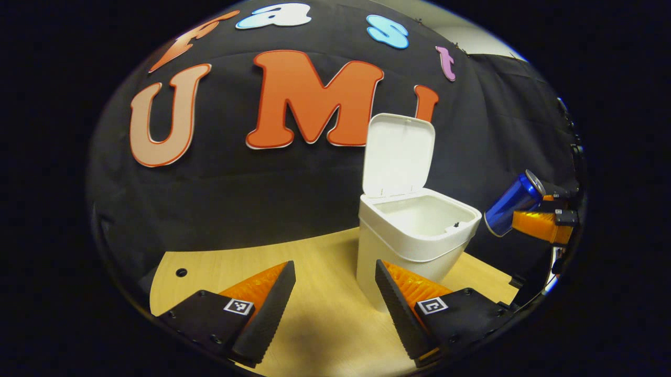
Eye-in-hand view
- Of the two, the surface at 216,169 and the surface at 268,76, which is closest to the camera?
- the surface at 268,76
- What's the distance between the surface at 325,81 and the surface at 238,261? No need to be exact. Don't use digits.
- sixty-six centimetres
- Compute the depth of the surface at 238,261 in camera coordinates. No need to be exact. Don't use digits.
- forty-four centimetres
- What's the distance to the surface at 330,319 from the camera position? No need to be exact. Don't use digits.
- twenty-eight centimetres
